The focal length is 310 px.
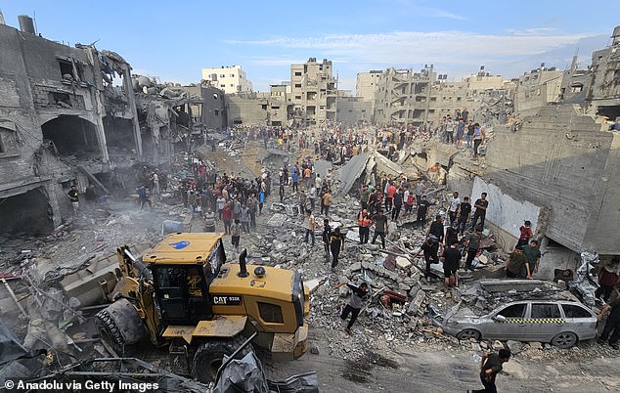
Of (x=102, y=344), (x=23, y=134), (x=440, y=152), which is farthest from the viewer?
(x=440, y=152)

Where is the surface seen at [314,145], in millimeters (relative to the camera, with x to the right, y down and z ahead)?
(410, -4786, 29250)

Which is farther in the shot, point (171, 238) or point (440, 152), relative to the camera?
point (440, 152)

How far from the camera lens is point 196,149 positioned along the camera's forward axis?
26.9m

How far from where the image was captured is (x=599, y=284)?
26.5 feet

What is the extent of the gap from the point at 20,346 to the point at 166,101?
22903 mm

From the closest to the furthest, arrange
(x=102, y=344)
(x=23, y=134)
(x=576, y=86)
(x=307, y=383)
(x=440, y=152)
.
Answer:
(x=307, y=383), (x=102, y=344), (x=23, y=134), (x=440, y=152), (x=576, y=86)

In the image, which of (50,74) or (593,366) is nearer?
(593,366)

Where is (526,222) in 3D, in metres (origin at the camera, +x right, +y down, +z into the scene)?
(6.56, 0.78, 9.50)

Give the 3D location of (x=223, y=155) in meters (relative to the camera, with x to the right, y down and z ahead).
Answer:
(-6.92, -3.24, 25.08)

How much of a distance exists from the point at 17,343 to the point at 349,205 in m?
12.9

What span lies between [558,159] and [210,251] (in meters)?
10.3

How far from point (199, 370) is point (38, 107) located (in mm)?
13546

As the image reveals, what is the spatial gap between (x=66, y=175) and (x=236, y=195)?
7.55 metres

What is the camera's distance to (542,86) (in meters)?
22.6

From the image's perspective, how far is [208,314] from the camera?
5422 mm

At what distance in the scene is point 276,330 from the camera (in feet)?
17.9

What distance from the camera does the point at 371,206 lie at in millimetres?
13109

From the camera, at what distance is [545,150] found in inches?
398

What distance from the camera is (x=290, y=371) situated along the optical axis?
5895 millimetres

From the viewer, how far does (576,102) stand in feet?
77.4

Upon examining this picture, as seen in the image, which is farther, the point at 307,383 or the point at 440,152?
the point at 440,152

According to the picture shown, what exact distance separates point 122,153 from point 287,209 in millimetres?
12222
